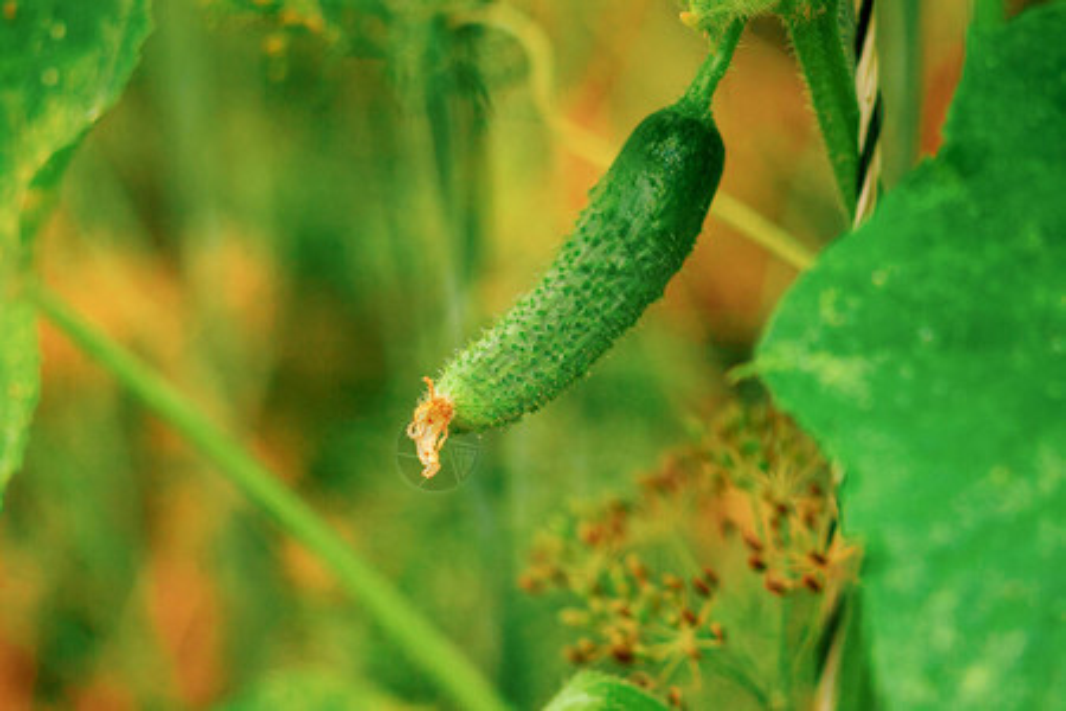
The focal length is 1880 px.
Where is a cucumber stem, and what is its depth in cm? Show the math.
Location: (711, 72)
Edge pixels: (688, 112), (742, 20)
Size in pixels = sqrt((742 - 688)^2 + (112 - 20)^2) = 107 px
True size: about 2.1 cm
Distance from the camera = focal length * true size / size in pixels = 1880 * 2.1 / 107 = 36.9 cm
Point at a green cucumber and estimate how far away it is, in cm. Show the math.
Location: (583, 280)
Edge pixels: (427, 475), (716, 129)
Size in pixels = sqrt((716 - 427)^2 + (475 - 129)^2) = 451 px
True size: about 8.7 cm
Distance from the camera = focal length * true size / size in pixels = 1880 * 8.7 / 451 = 36.3 cm
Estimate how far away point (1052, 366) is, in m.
0.313
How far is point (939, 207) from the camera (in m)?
0.325
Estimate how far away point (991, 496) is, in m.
0.306
